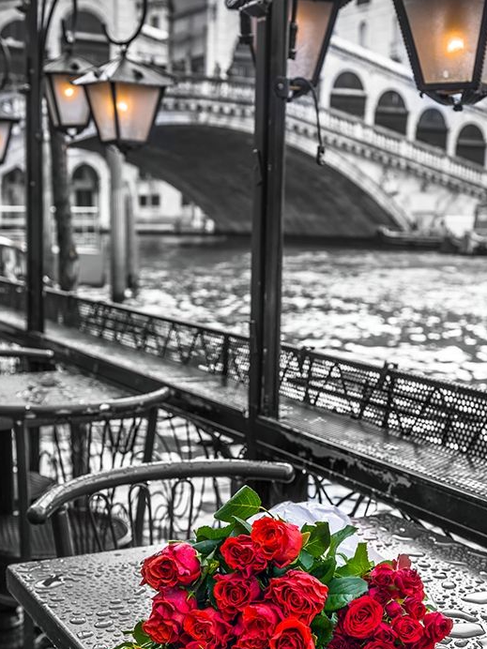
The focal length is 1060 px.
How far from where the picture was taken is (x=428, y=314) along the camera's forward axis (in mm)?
19040

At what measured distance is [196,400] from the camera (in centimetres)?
392

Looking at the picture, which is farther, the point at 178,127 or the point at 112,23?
the point at 112,23

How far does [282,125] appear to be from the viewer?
3307 mm

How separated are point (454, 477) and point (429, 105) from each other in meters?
41.0

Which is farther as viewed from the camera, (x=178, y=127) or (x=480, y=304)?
(x=178, y=127)

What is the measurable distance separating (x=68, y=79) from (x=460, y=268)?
79.3 feet

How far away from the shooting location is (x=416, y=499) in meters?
2.72

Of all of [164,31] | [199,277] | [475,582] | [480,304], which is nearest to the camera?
[475,582]

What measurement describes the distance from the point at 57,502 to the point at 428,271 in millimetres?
26245

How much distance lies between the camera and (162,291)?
2297 centimetres

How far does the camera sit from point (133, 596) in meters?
1.97

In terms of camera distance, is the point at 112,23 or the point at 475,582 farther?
the point at 112,23

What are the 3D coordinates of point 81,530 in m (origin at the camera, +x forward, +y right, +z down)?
(3.45, -0.53, 0.67)

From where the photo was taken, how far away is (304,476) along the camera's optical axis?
3.22 meters

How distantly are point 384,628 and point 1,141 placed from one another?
729 centimetres

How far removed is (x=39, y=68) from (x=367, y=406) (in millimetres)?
3222

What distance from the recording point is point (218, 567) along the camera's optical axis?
1.51 meters

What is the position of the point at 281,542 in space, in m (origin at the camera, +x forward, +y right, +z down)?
(1.46, 0.05, 0.30)

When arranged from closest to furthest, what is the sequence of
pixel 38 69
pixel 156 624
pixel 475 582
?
pixel 156 624 → pixel 475 582 → pixel 38 69

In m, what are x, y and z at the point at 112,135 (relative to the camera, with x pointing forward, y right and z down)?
(5.04, -0.61, -0.89)

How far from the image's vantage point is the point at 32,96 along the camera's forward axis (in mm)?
5741

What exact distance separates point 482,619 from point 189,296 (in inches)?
771
